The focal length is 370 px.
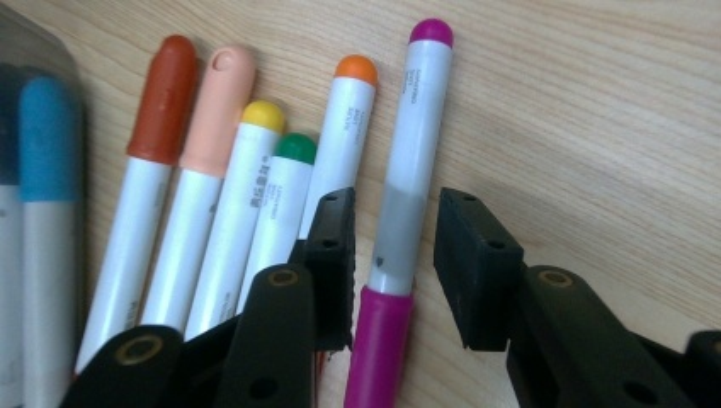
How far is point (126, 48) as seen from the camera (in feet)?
0.501

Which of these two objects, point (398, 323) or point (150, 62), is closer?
point (398, 323)

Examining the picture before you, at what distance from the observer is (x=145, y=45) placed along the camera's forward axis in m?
0.151

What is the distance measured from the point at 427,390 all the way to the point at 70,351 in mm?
135

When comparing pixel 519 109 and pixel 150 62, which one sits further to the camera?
pixel 150 62

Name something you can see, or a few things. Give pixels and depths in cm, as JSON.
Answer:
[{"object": "purple marker", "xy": [405, 179], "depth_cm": 11.8}, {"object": "table", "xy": [597, 111], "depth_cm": 12.1}]

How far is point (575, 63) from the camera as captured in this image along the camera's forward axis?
123mm

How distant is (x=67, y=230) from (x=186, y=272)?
54 mm

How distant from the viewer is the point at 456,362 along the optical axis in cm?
12.6

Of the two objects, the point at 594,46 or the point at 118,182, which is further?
the point at 118,182

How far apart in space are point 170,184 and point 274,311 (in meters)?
0.108

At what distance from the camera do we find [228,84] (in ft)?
0.421

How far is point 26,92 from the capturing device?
13.7 centimetres

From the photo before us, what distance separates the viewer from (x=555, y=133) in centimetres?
12.3

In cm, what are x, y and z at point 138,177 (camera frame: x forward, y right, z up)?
(13.5, -8.1, 0.9)

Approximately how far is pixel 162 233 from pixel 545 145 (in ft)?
0.479

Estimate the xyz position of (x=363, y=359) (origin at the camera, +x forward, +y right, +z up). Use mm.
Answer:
(116, 1, -49)

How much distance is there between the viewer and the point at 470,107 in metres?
0.128
